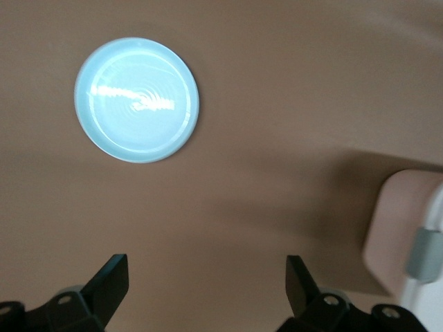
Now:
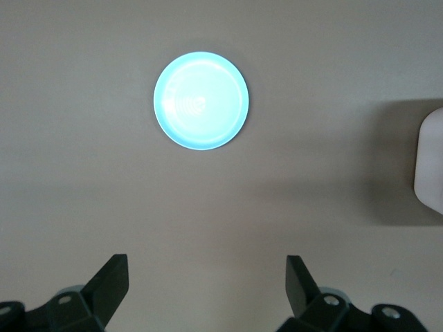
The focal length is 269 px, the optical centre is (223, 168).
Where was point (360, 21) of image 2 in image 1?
[343, 50]
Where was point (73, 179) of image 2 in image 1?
out of view
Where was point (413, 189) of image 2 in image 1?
[363, 250]
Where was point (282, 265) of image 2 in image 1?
[204, 312]
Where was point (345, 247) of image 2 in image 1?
[279, 303]
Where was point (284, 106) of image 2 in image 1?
[239, 129]
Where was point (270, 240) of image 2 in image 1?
[196, 282]
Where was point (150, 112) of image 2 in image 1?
[72, 100]
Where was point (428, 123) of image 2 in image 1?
[393, 183]
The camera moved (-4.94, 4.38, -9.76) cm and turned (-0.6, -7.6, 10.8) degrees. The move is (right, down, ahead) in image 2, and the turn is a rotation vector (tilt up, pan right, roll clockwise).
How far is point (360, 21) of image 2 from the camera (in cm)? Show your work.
Match in image 1: (343, 50)
Lens distortion: small
Corrected for the turn = (343, 50) rotated by (0.6, 7.6, -10.8) degrees = (362, 13)
Disparity in y = 13 − 21 = -8 px, too small to triangulate
Depth by eye ≈ 49.6 cm
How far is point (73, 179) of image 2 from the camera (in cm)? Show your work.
Match in image 1: out of view, so can't triangulate
Depth by eye ≈ 58.0 cm
